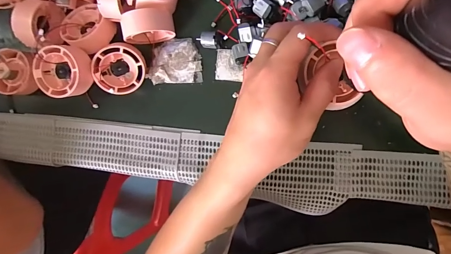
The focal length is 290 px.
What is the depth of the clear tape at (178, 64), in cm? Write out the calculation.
Endpoints: (149, 68), (202, 68)
Actual span ≈ 6.3 cm
Apparent span = 202 − 149 = 53 px
Depth = focal length × actual span / apparent span = 290 × 6.3 / 53 = 34.5 cm
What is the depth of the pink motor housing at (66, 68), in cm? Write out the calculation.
Endpoints: (32, 71), (91, 71)
Actual span ≈ 6.4 cm
Apparent span = 91 − 32 = 59 px
Depth = focal length × actual span / apparent span = 290 × 6.4 / 59 = 31.5 cm
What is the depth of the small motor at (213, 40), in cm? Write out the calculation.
Endpoints: (196, 39), (226, 39)
Actual span ≈ 3.4 cm
Apparent span = 226 − 196 = 30 px
Depth = focal length × actual span / apparent span = 290 × 3.4 / 30 = 32.9 cm
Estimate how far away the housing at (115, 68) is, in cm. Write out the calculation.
Endpoints: (91, 68), (146, 68)
Actual span ≈ 6.3 cm
Apparent span = 146 − 91 = 55 px
Depth = focal length × actual span / apparent span = 290 × 6.3 / 55 = 33.2 cm
